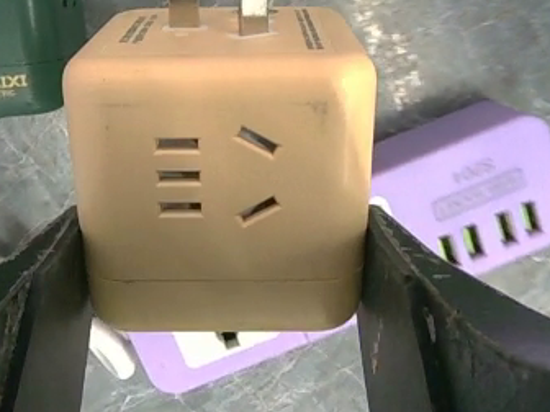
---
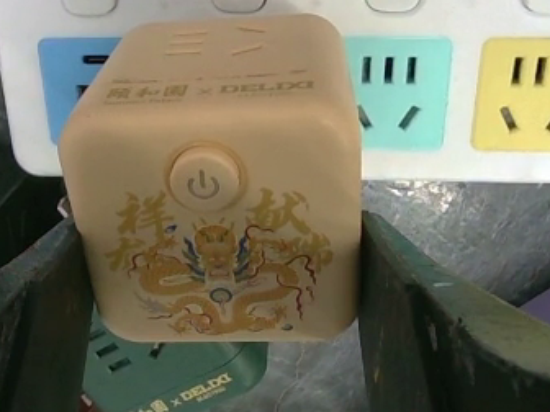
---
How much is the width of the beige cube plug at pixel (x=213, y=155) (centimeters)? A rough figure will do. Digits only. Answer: 6
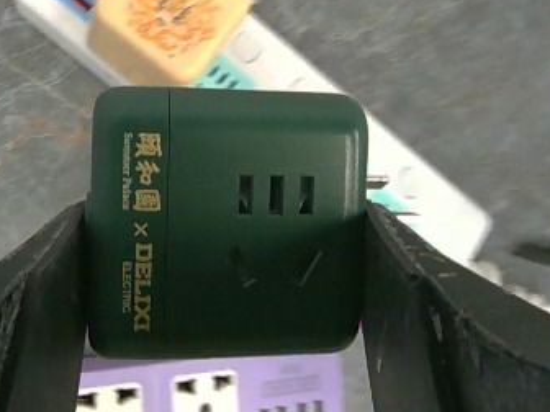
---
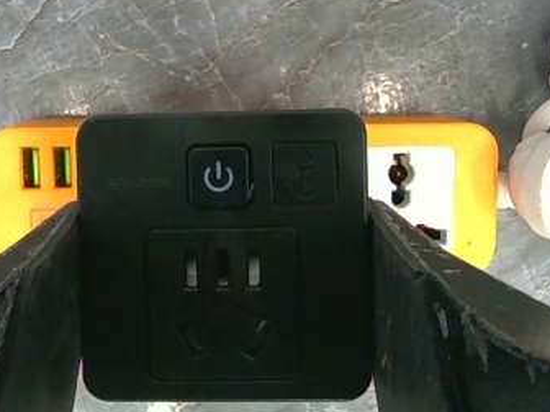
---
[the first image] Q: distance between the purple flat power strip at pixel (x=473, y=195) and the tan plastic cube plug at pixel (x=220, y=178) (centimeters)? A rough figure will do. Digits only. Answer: 13
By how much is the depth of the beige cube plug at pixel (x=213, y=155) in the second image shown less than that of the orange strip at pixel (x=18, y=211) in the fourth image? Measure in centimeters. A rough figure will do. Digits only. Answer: 7
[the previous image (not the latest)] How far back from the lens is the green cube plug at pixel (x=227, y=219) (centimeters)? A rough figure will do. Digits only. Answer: 13
